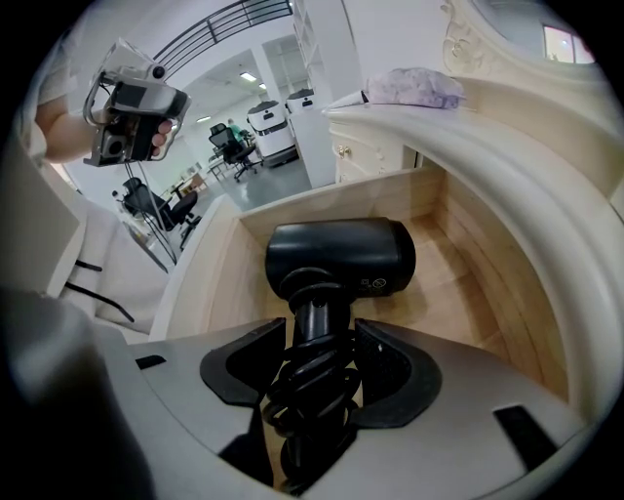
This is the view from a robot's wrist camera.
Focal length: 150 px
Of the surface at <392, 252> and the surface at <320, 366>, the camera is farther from the surface at <392, 252>.
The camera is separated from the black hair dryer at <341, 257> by 10.4 centimetres.
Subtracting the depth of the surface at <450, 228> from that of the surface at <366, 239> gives -4.3 centimetres.
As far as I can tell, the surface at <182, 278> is 8.5 centimetres from the camera.
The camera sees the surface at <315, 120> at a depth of 92.7 centimetres.
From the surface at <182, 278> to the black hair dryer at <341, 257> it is 11.8 centimetres.
